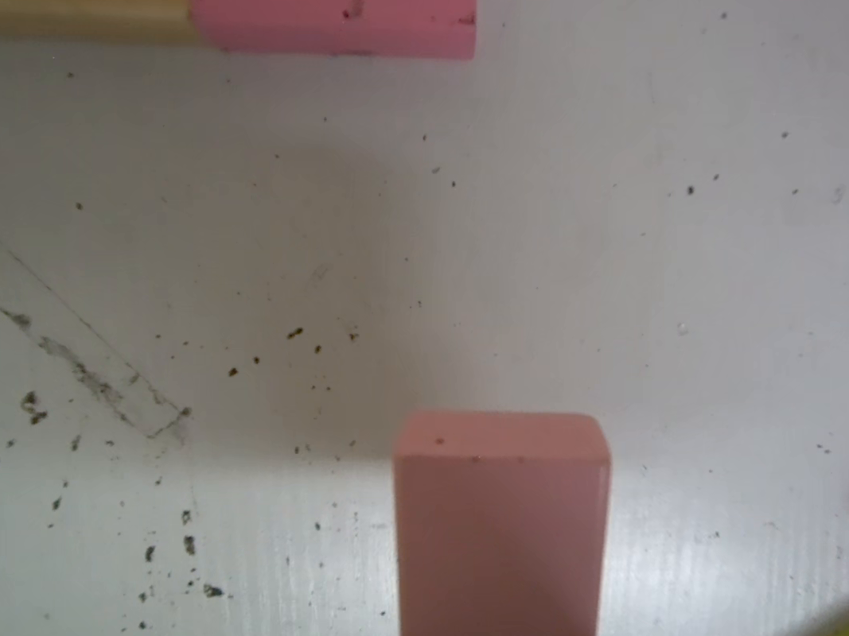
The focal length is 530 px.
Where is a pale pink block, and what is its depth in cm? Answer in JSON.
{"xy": [501, 482], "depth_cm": 7.1}
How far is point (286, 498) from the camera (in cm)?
14.3
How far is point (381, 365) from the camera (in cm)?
13.9
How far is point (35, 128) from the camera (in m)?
0.12
